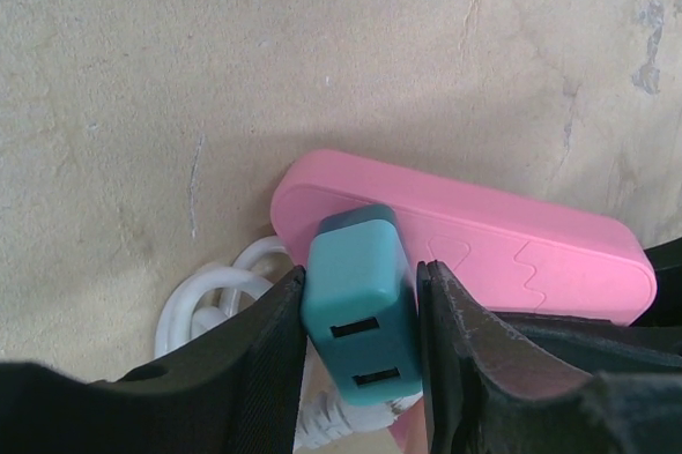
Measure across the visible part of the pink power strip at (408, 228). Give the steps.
Real span ~ 13.2 cm
Endpoints: (273, 196), (656, 288)
Apparent span = sqrt((656 - 273)**2 + (288 - 196)**2) = 394 px
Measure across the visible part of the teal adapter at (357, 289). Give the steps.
Real span ~ 5.7 cm
Endpoints: (351, 211), (366, 404)
Apparent span = sqrt((366 - 351)**2 + (404 - 211)**2) = 194 px
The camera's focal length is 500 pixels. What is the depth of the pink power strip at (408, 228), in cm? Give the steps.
Distance from the camera = focal length * real span / apparent span = 500 * 13.2 / 394 = 16.8 cm
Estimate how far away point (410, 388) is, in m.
0.138
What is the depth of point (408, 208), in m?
0.160
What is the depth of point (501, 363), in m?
0.084
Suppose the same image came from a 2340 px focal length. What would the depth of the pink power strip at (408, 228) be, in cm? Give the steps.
Distance from the camera = focal length * real span / apparent span = 2340 * 13.2 / 394 = 78.4 cm
